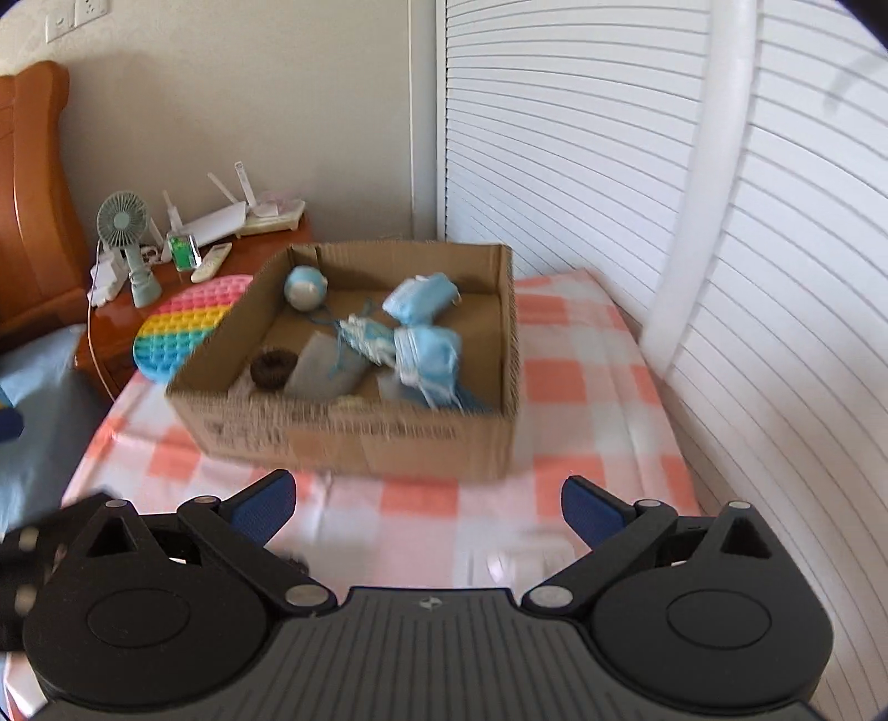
Is there more horizontal room between the brown scrunchie and the left edge of the photo than between it and the right edge?
no

Where should a robot be, right or left of the brown scrunchie, to push it away from the side edge of the picture it's nearest?
left

